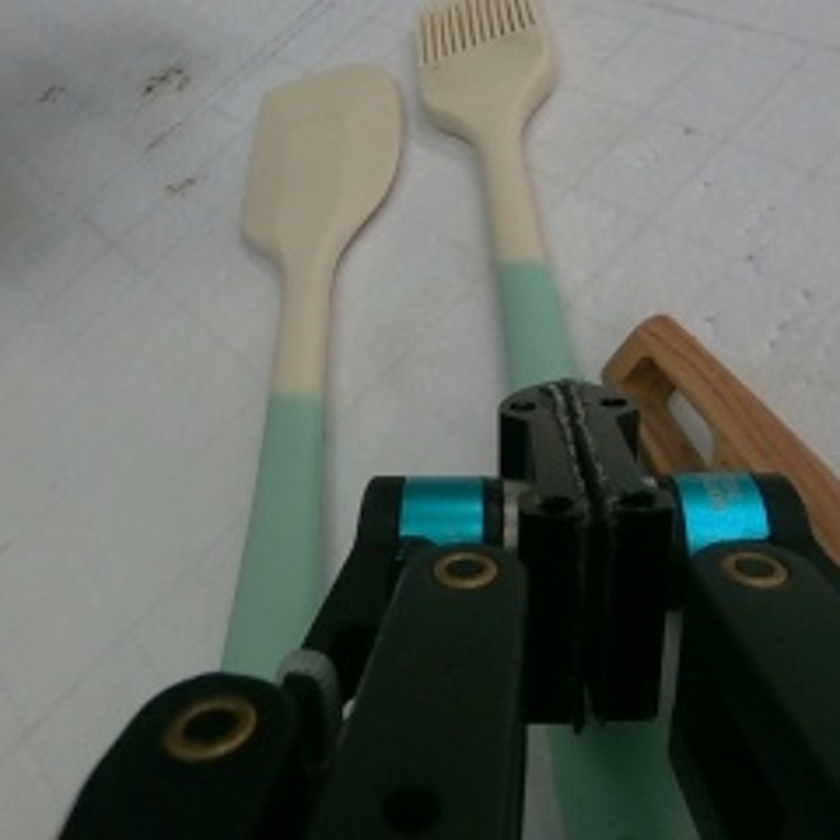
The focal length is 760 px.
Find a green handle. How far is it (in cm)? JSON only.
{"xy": [278, 593], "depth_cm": 12.0}
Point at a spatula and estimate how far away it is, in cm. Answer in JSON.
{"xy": [327, 148], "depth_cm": 18.1}
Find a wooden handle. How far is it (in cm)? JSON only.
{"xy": [659, 365], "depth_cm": 11.0}
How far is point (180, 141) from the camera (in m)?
0.212
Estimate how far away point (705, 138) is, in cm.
15.0
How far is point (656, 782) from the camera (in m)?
0.082
